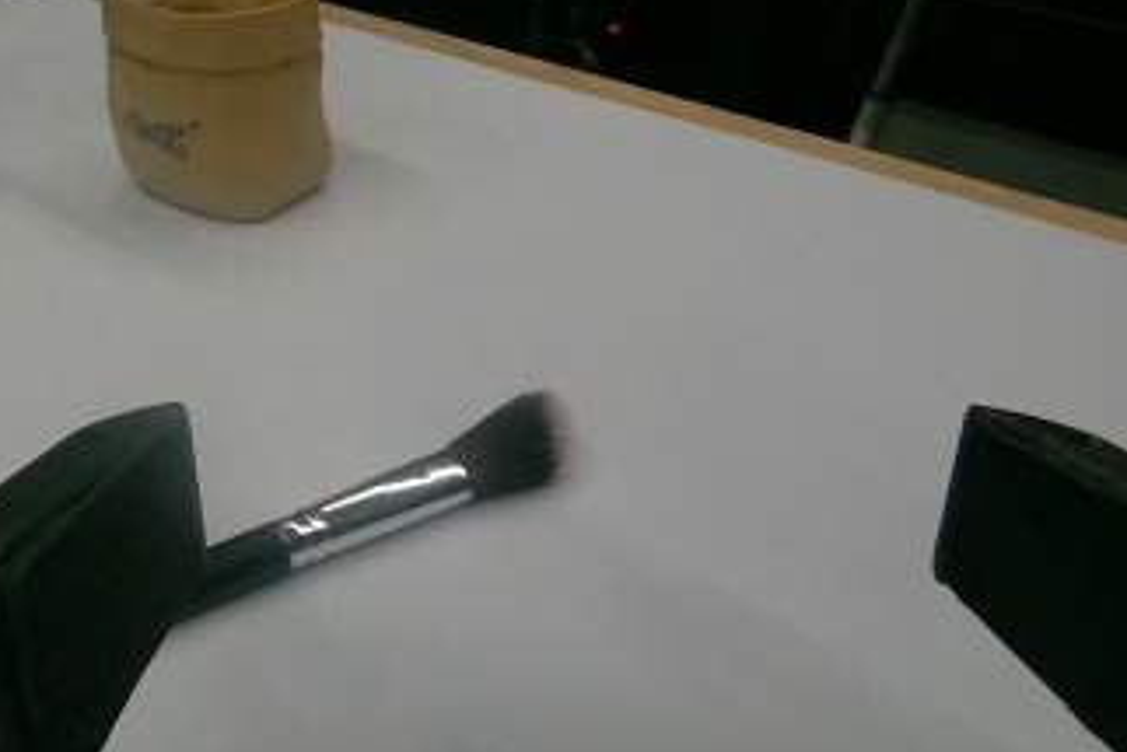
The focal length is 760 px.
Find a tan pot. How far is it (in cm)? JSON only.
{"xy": [215, 110], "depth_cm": 26.7}
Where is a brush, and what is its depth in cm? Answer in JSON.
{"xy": [414, 487], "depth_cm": 18.3}
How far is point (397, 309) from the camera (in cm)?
25.9
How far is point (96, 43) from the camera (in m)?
0.45
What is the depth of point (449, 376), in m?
0.23
